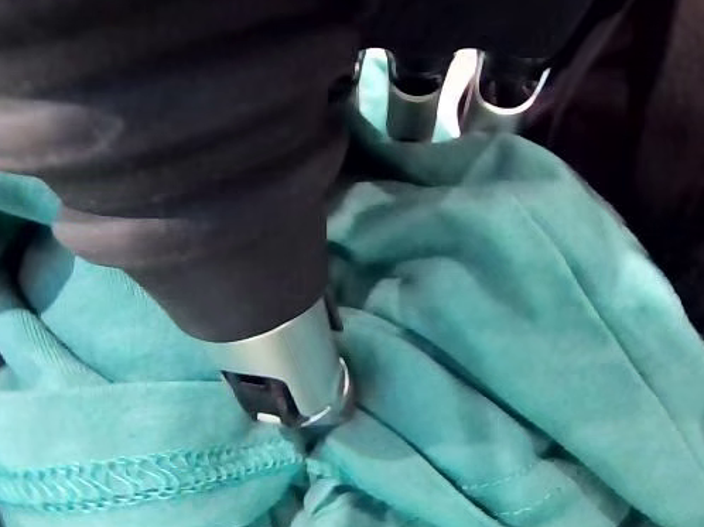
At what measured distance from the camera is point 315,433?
90 millimetres

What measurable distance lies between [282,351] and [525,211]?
2.13 inches

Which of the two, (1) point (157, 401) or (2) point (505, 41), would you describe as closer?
(2) point (505, 41)

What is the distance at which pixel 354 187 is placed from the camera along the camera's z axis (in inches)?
3.83

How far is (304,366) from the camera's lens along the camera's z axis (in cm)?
7.4

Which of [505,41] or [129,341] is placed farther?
[129,341]

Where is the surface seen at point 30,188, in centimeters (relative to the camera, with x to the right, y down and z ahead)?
(-6.0, -1.4, 8.2)

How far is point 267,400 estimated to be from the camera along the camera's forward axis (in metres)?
0.078

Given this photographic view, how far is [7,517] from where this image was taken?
8.4 centimetres

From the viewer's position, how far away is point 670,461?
8.0 centimetres

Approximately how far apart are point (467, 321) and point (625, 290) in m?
0.031

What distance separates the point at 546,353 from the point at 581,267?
0.73 inches

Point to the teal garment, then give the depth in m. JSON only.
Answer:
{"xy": [529, 304], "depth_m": 0.084}

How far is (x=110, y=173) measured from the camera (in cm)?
4.6

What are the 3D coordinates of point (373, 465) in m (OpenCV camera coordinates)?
(0.004, 0.041, 0.085)

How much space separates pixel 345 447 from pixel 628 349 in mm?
60

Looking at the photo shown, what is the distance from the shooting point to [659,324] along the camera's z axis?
0.081m
